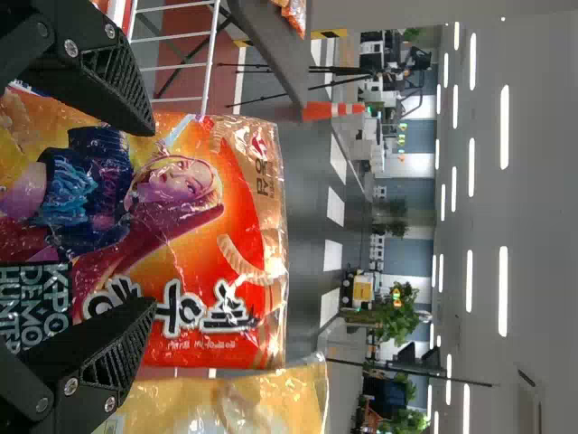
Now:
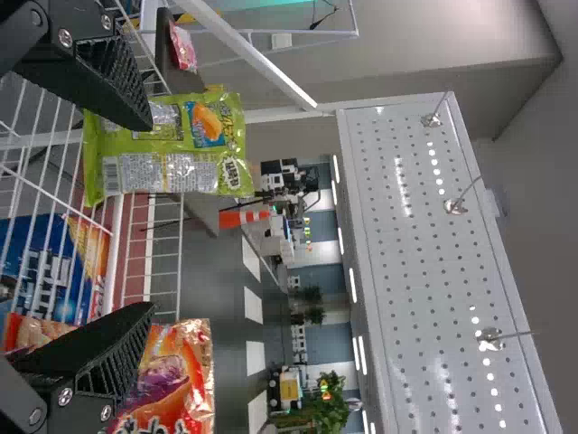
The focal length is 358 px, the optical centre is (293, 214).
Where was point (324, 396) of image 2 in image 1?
[395, 303]
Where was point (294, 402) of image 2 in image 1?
[365, 303]
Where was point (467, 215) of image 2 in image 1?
out of view
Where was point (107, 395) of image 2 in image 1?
on the gripper
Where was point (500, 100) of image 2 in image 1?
out of view
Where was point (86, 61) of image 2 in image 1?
on the gripper
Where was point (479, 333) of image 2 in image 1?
out of view
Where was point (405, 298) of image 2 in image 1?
out of view
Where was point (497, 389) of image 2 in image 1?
out of view
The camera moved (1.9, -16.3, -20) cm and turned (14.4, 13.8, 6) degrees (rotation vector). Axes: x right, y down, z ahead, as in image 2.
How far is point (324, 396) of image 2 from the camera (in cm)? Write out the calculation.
In image 1: (395, 303)
Lens distortion: small
Corrected for the turn = (395, 303) rotated by (-14.4, -13.8, -6) degrees = (325, 393)
Shift in y = 393 - 396 = -3 px, too small to triangulate
Estimated depth ≈ 666.9 cm
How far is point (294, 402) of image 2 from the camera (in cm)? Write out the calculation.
In image 1: (365, 303)
Lens distortion: small
Corrected for the turn = (365, 303) rotated by (-14.4, -13.8, -6) degrees = (295, 400)
Shift in y = 400 - 402 = -2 px, too small to triangulate
Estimated depth ≈ 645.2 cm
